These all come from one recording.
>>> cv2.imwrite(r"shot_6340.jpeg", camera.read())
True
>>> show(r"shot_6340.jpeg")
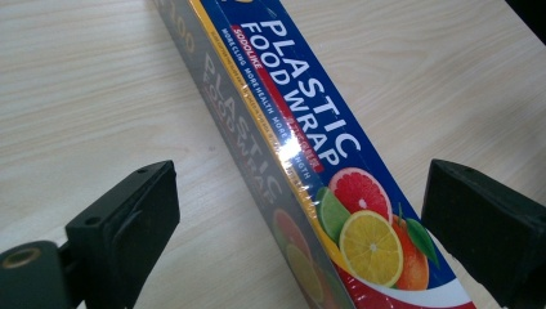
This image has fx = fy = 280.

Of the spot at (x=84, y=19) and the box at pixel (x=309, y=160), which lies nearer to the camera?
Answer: the box at pixel (x=309, y=160)
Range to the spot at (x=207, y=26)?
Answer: about 13.9 centimeters
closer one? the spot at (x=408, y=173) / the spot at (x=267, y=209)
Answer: the spot at (x=267, y=209)
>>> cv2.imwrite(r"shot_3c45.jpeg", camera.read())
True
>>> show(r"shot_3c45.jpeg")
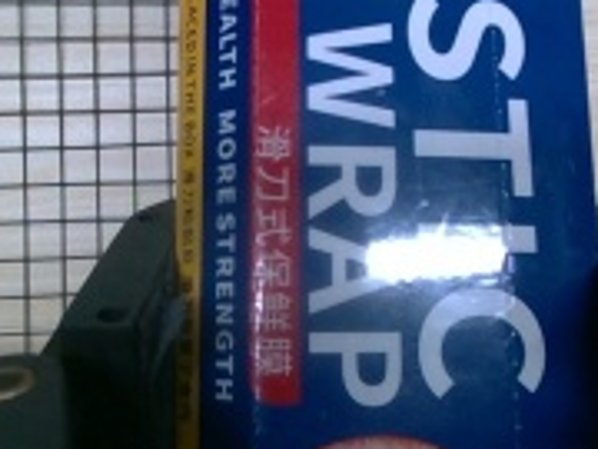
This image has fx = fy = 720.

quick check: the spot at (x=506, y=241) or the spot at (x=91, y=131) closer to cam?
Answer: the spot at (x=506, y=241)
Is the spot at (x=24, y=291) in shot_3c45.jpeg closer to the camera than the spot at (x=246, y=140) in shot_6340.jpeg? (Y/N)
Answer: N
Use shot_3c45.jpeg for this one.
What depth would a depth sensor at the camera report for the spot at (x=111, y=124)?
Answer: about 25.5 centimeters
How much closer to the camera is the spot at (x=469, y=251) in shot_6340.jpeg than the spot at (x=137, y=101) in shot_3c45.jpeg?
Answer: 18.0 centimeters
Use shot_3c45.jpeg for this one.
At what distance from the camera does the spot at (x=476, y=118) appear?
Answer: about 8.0 centimeters
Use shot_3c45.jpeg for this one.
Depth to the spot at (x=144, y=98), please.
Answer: about 25.6 centimeters
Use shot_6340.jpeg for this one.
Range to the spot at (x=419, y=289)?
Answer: about 11.9 centimeters
